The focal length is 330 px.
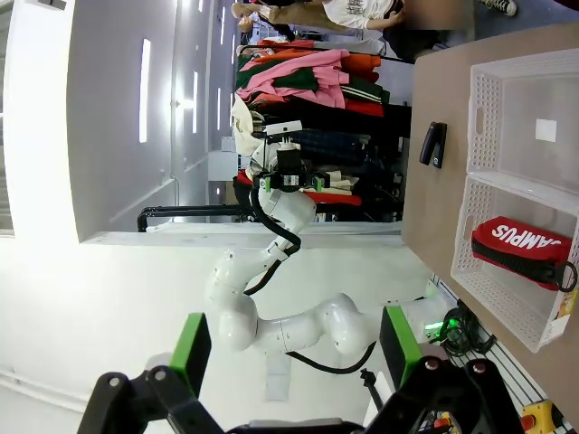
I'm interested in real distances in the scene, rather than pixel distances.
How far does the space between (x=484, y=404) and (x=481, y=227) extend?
0.527 meters

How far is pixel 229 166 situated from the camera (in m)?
5.976

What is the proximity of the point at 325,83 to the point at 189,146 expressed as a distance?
3.516m

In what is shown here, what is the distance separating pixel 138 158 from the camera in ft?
9.602

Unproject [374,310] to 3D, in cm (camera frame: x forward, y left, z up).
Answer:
(96.4, -25.7, -27.5)

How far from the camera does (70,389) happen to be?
2162 mm

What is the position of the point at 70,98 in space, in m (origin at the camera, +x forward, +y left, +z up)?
(1.673, 1.420, 0.794)

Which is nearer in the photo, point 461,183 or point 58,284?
point 461,183

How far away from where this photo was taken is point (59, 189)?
1.766 metres

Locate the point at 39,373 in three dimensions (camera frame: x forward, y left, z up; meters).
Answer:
(2.126, 2.299, -1.398)

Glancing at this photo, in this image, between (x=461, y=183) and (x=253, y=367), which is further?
(x=253, y=367)

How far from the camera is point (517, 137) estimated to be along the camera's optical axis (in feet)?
1.599

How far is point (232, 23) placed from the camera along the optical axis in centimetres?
595.5

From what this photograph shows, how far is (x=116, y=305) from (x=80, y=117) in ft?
4.299

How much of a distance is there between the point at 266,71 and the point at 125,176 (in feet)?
5.495

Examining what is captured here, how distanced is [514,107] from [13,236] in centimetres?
284.6

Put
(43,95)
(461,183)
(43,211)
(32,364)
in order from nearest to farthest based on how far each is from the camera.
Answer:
(461,183) → (43,95) → (43,211) → (32,364)

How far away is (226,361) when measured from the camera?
1.933m

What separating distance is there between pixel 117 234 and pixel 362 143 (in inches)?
69.27

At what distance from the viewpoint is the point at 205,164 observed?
18.599ft

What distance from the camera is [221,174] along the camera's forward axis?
5995 mm

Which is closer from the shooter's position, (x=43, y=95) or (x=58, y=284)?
(x=43, y=95)

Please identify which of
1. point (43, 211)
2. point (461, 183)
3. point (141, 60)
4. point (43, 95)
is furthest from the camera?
point (141, 60)
